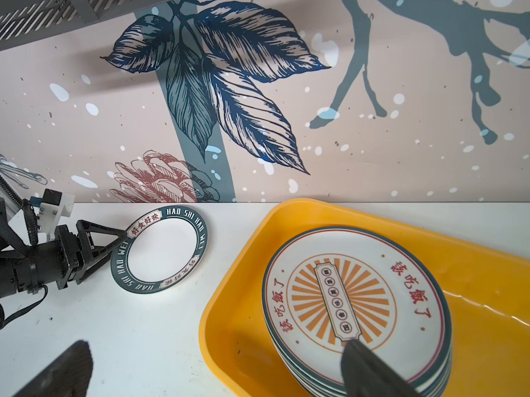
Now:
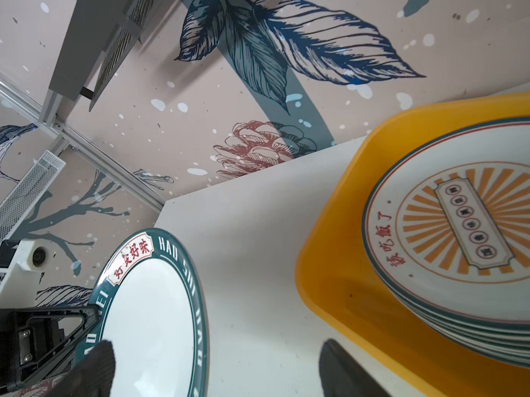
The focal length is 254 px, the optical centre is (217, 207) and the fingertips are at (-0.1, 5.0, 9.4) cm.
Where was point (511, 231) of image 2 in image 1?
[360, 313]
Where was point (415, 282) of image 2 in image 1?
[299, 348]
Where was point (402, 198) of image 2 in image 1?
[292, 270]
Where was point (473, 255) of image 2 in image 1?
[338, 328]
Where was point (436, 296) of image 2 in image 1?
[314, 363]
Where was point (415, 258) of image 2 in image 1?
[299, 326]
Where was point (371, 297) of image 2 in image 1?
[258, 355]
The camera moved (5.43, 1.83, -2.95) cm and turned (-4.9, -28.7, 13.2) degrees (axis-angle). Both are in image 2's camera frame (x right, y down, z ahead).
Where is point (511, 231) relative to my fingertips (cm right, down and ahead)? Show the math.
In image 1: (360, 313)
Lens distortion: small
Without the rotation = (360, 313) rotated by (4.9, 28.7, -13.2) degrees = (651, 272)
Parallax in x = 651 - 511 = 140 px
Pixels from centre = 651 - 217 = 434 px
Depth = (focal length * move right - pixels from centre * move ahead) / parallax = (254 * 5.43 - 434 * (-2.95)) / 140 = (1379.22 - (-1280.3)) / 140 = 2659.52 / 140 = 19.0 cm
Right of the camera: about 22.2 cm
Down from the camera: about 1.7 cm
From the fingertips = (right, down, depth) - fingertips = (22.2, 1.7, 19.0) - (-0.1, 5.0, 9.4) = (22.3, -3.3, 9.6) cm
Between the fingers? no
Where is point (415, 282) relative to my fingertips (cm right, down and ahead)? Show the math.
In image 1: (299, 348)
Lens distortion: small
Without the rotation = (299, 348) rotated by (4.9, 28.7, -13.2) degrees = (520, 324)
Parallax in x = 520 - 415 = 105 px
Pixels from centre = 520 - 217 = 303 px
Depth = (focal length * move right - pixels from centre * move ahead) / parallax = (254 * 5.43 - 303 * (-2.95)) / 105 = (1379.22 - (-893.85)) / 105 = 2273.07 / 105 = 21.6 cm
Right of the camera: about 16.9 cm
Down from the camera: about 6.1 cm
From the fingertips = (right, down, depth) - fingertips = (16.9, 6.1, 21.6) - (-0.1, 5.0, 9.4) = (17.0, 1.1, 12.2) cm
Between the fingers? no
